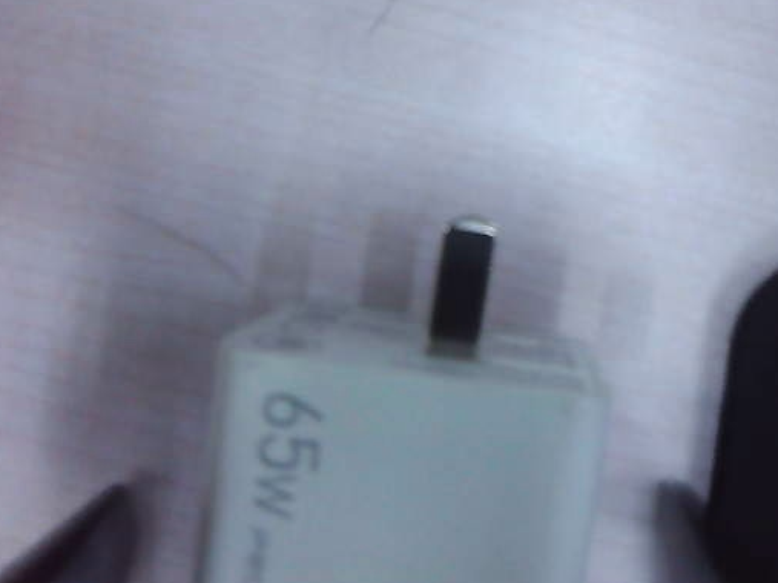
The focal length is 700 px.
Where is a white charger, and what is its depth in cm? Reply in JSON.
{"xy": [392, 459], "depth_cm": 7.8}
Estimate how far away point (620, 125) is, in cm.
10.8
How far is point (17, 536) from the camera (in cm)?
11.7
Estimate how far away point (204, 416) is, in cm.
11.4
